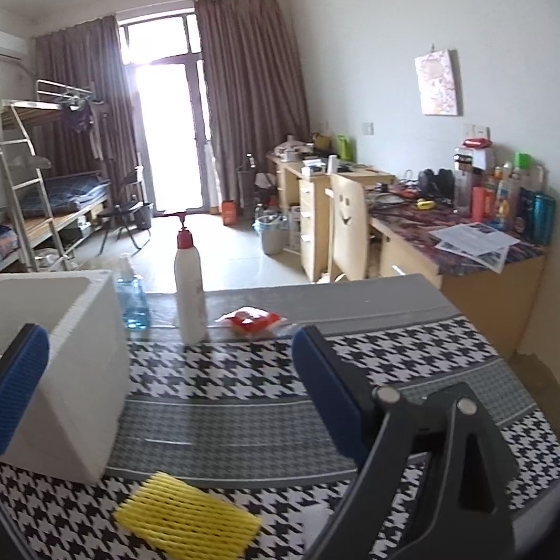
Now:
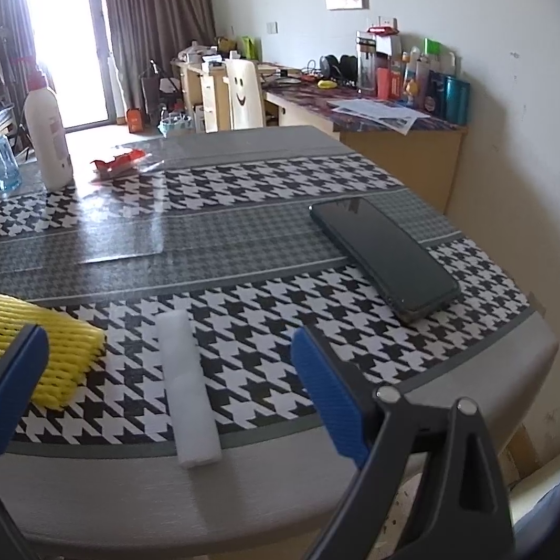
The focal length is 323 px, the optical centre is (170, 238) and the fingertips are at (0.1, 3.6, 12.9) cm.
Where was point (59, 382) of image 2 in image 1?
[225, 559]
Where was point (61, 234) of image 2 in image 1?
[207, 407]
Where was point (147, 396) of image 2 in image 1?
out of view
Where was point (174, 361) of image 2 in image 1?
[315, 544]
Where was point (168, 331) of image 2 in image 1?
[312, 522]
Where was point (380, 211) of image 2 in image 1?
[475, 392]
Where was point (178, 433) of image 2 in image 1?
out of view
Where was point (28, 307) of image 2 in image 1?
[190, 491]
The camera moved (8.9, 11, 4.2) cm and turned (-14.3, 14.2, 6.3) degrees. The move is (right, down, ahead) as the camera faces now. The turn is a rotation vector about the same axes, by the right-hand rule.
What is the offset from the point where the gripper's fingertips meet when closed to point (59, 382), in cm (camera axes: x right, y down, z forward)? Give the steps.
Same point in image 1: (225, 559)
Lens distortion: too large to triangulate
Depth by eye ≈ 17.2 cm
Right of the camera ≈ -6.6 cm
Down from the camera ≈ 8.6 cm
Offset = (right, down, depth) − fingertips = (-6.6, 8.6, 17.2) − (0.1, 3.6, 12.9) = (-6.7, 5.0, 4.3) cm
Would the fingertips close on that exact spot? no
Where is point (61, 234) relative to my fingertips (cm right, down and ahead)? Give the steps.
Same point in image 1: (207, 407)
Lens distortion: too large to triangulate
Depth by eye ≈ 33.4 cm
Right of the camera ≈ -11.7 cm
Down from the camera ≈ -0.4 cm
Offset = (right, down, depth) − fingertips = (-11.7, -0.4, 33.4) − (0.1, 3.6, 12.9) = (-11.8, -4.0, 20.5) cm
Would the fingertips close on that exact spot? no
